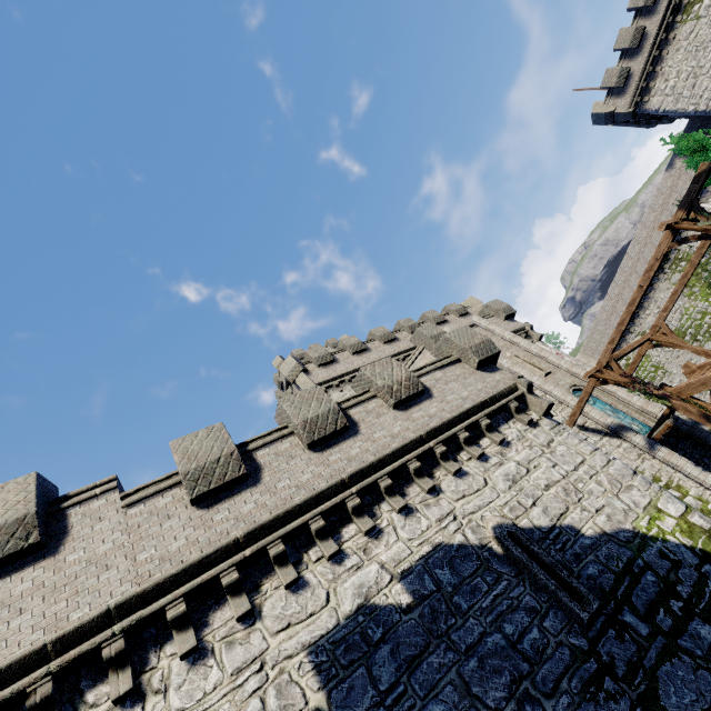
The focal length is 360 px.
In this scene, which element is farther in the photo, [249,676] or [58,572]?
[58,572]

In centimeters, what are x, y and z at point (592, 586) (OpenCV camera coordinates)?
(504, 490, 756)

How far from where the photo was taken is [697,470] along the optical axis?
14750 millimetres

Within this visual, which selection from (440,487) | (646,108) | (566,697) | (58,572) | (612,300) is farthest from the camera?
(612,300)

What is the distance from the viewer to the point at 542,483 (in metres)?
9.66

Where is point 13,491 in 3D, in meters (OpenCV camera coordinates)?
(-7.34, 2.92, 7.64)

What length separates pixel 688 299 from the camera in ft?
111

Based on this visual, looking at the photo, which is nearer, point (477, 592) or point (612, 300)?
point (477, 592)

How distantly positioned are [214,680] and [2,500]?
5.77 m

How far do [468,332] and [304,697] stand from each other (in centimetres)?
1177

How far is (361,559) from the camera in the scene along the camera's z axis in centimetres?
781

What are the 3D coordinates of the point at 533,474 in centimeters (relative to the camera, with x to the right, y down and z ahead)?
(496, 332, 989)

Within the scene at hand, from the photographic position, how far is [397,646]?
6555 mm

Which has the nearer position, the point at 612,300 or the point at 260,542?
the point at 260,542

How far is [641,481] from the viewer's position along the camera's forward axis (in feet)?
32.3

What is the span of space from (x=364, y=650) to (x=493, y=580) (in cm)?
303

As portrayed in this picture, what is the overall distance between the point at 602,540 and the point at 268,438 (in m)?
8.65

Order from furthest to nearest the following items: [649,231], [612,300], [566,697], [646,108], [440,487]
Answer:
[612,300] → [649,231] → [646,108] → [440,487] → [566,697]

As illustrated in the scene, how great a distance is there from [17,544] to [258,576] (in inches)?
184

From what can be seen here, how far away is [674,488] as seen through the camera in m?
14.6

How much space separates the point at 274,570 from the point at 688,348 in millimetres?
20927

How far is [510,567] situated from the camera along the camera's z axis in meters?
7.81

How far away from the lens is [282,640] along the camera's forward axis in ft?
21.5
